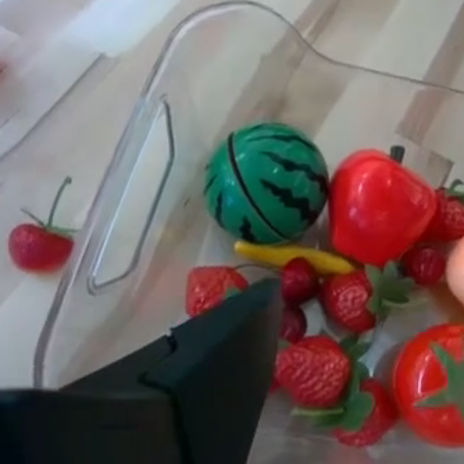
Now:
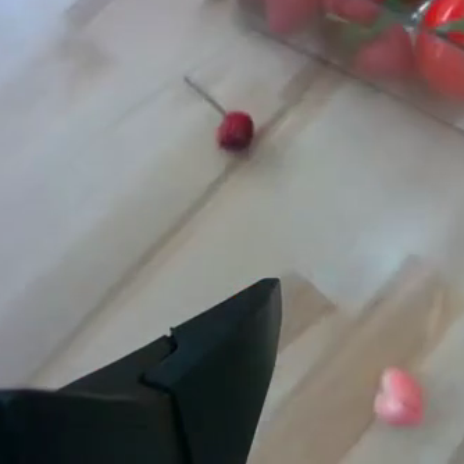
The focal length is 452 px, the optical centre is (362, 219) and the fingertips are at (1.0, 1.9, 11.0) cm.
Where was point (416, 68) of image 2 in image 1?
[400, 422]
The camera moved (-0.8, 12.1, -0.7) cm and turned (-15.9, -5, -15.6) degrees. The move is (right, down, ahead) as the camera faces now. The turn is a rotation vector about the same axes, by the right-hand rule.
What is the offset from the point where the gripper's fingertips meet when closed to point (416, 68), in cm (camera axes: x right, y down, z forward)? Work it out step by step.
In image 1: (400, 422)
Lens distortion: small
Corrected for the turn = (400, 422) rotated by (15.9, 5, 15.6) degrees = (399, 294)
Shift in y = 294 − 68 = 226 px
Pixels from centre = 294 − 219 = 75 px
Depth = (focal length × move down − pixels from centre × move ahead) / shift = (452 × 12.1 − 75 × (-0.7)) / 226 = (5469.2 − (-52.5)) / 226 = 5521.7 / 226 = 24.4 cm
Right of the camera = (x − centre x) × depth / focal length = (416 − 362) × 24.4 / 452 = 2.9 cm
Down from the camera = (y − centre y) × depth / focal length = (68 − 219) × 24.4 / 452 = -8.2 cm
From the fingertips = (right, down, depth) − fingertips = (2.9, -8.2, 24.4) − (1.0, 1.9, 11.0) = (1.9, -10.1, 13.4) cm
Would the fingertips close on that exact spot? no
